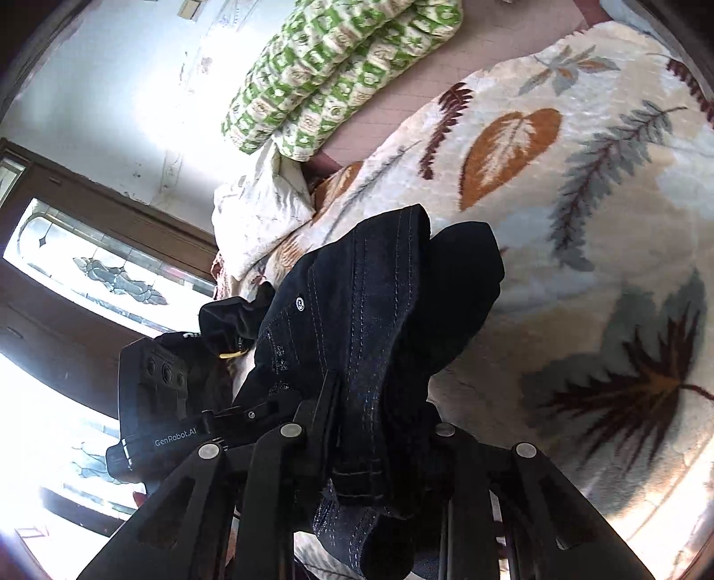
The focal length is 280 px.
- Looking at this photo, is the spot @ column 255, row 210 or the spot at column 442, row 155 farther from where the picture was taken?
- the spot @ column 255, row 210
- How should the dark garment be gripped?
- Pinch a thick fold of the fabric firmly between the jaws and lift it slowly so it doesn't slip.
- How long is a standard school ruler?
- A standard school ruler is about 30 centimetres long.
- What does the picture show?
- Black gripper jaws are around a dark garment with visible stitching, above a leaf-patterned blanket, with a green and white folded fabric and a dark-framed door with decorative glass in the background.
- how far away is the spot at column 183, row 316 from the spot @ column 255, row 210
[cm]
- 85.4 centimeters
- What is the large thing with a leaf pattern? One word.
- Blanket
